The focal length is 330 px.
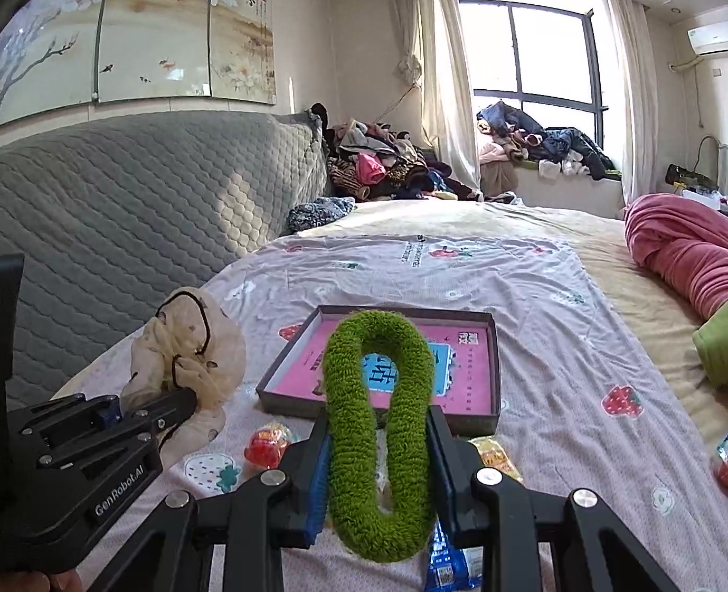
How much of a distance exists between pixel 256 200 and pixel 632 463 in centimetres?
132.7

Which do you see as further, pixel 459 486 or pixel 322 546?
pixel 322 546

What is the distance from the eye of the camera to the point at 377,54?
227.0 cm

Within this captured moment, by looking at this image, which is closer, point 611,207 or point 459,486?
point 459,486

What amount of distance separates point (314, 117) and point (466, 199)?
1156mm

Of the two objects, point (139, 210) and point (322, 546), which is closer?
point (322, 546)

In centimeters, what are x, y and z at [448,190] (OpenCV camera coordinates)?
(57.2, -74.3, 211.7)

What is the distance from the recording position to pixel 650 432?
246mm

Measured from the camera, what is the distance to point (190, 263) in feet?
2.866

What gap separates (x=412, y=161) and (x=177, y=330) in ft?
6.937

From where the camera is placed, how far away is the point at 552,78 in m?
2.408

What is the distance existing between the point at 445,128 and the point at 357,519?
2.690 m

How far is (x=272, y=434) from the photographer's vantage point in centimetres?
29.4

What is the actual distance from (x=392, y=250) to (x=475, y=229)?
1.264ft

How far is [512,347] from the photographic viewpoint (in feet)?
1.479

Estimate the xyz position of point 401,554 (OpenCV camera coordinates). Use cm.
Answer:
(0.9, 7.0, 6.8)

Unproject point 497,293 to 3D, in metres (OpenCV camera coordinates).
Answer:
(0.259, -0.009, 0.596)

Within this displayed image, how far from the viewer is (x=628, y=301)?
54.0cm

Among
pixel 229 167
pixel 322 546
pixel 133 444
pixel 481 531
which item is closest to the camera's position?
pixel 481 531

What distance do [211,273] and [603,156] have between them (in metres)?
3.171

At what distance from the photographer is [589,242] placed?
918 millimetres

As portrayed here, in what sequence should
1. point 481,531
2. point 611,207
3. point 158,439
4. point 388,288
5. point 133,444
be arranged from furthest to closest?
point 611,207
point 388,288
point 158,439
point 133,444
point 481,531

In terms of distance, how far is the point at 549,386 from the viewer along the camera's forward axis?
1.187ft
